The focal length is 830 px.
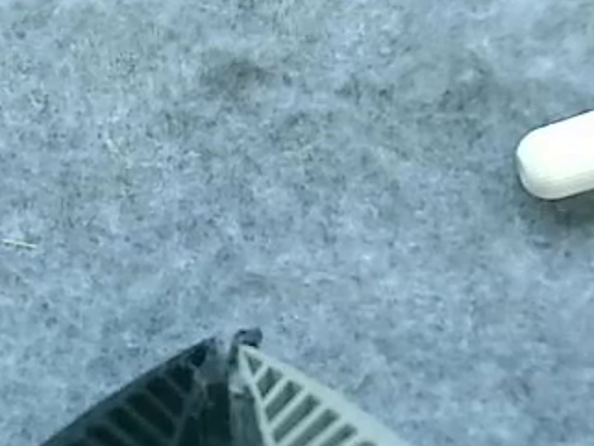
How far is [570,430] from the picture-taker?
0.127m

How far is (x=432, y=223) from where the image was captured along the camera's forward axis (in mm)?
131

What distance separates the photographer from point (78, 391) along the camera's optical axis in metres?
0.137

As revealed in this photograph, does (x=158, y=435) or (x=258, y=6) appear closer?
(x=158, y=435)

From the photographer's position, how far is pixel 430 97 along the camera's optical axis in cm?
13.2

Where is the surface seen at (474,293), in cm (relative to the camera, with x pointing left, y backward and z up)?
(-2.7, -13.0, -1.1)

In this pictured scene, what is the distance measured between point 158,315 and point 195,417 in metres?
0.026

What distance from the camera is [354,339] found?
132 mm

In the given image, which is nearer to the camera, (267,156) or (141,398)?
(141,398)

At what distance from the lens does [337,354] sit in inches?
5.19

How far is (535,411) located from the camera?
0.127m

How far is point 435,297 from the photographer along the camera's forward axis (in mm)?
130

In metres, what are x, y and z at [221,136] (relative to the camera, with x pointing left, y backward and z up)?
(0.012, -0.136, 0.014)

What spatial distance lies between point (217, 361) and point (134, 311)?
0.061 ft

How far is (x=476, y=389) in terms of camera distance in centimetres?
12.9

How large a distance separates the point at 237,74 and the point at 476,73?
38mm

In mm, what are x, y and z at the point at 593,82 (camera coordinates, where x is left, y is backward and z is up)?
(-44, -129, 21)

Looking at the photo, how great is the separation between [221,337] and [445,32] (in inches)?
2.34

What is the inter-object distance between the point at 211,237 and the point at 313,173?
0.064 ft
